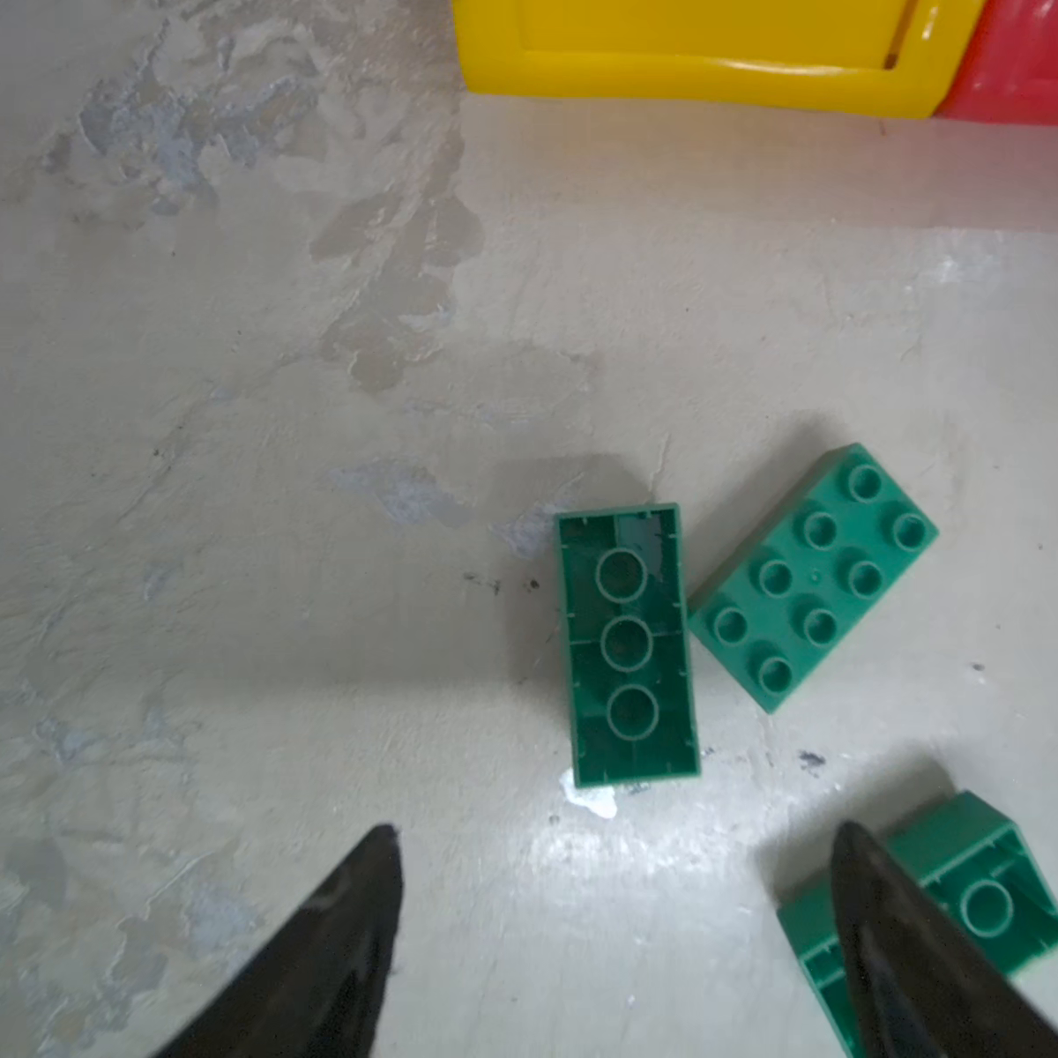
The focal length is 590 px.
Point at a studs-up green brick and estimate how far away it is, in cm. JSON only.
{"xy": [808, 575], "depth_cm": 15.3}
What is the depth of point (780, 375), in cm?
17.4
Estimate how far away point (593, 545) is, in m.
0.151
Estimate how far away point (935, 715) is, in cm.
17.2
